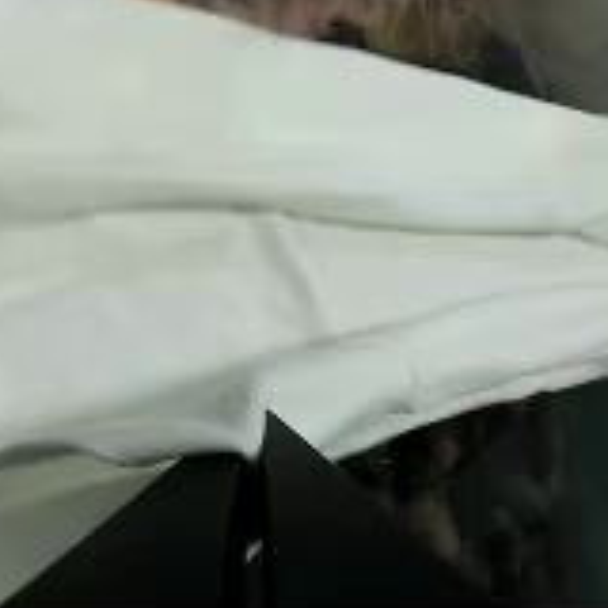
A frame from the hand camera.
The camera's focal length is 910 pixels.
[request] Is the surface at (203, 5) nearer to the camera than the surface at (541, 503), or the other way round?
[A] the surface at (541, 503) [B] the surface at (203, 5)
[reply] B
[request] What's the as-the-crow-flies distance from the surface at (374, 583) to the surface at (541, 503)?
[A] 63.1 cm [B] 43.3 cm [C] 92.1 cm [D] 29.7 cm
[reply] A
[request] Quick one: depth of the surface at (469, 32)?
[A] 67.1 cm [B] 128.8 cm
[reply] A
